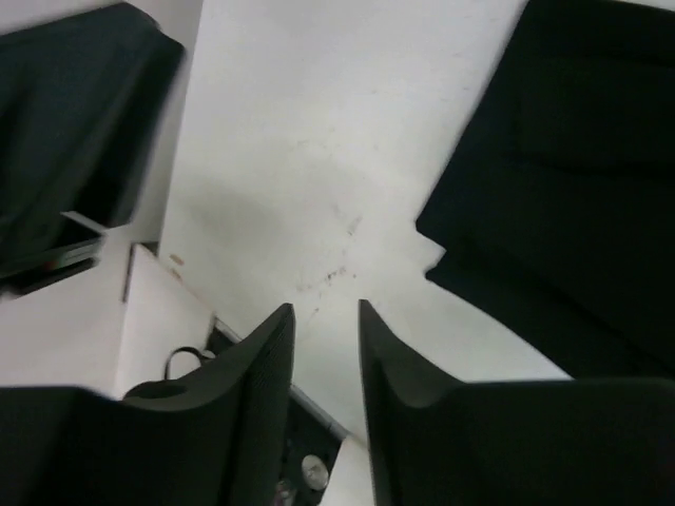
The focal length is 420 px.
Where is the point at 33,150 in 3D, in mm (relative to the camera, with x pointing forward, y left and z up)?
(117, 87, 30)

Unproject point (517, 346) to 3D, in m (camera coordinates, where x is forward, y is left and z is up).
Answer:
(0.260, -0.112, -0.056)

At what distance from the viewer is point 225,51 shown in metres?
0.428

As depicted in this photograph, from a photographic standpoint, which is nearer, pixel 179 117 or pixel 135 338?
pixel 179 117

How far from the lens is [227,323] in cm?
44.9

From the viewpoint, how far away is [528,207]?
0.783 ft

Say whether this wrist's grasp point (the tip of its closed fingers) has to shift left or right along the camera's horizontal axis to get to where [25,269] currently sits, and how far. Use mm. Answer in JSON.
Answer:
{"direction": "left", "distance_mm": 92}

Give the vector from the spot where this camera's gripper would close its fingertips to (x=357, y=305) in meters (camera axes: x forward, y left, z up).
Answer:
(0.189, -0.019, -0.020)

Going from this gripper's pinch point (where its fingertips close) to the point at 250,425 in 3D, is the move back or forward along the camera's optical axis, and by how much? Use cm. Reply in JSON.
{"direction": "back", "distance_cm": 7.3}

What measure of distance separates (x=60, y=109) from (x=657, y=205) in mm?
247

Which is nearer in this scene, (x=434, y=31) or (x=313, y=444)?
(x=434, y=31)

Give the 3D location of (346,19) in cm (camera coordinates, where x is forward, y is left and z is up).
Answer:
(33.0, -0.6, 19.0)

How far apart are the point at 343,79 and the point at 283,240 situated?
150 mm

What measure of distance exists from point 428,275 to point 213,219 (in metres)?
0.265

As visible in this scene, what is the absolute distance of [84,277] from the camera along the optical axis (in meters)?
0.549

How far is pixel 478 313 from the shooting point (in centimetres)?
27.4

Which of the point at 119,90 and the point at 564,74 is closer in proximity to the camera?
the point at 119,90

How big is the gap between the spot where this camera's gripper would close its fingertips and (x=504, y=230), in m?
0.149

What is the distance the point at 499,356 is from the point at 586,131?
0.143 metres

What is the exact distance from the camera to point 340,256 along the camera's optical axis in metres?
0.347

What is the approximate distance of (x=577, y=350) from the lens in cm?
22.7

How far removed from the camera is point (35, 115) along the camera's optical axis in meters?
0.117

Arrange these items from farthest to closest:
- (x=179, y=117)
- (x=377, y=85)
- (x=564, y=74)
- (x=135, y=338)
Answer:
1. (x=135, y=338)
2. (x=179, y=117)
3. (x=377, y=85)
4. (x=564, y=74)

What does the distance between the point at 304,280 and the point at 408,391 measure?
30.4cm

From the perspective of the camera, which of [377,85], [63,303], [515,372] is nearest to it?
[515,372]

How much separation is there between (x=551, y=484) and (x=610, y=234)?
22.4 cm

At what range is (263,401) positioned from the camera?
8.7 cm
